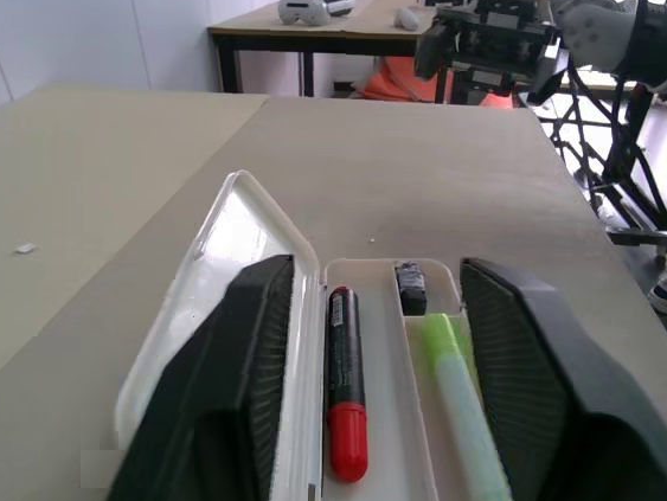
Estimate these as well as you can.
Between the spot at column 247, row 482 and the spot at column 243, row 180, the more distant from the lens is the spot at column 243, row 180.
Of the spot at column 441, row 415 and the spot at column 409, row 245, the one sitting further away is the spot at column 409, row 245.
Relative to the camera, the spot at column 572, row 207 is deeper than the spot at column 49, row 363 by 15 centimetres.
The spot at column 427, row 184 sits 48 centimetres from the camera.
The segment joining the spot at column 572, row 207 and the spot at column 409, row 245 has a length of 18 centimetres.
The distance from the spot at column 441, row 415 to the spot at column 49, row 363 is 23 centimetres.
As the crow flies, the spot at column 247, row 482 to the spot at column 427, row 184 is 44 centimetres.
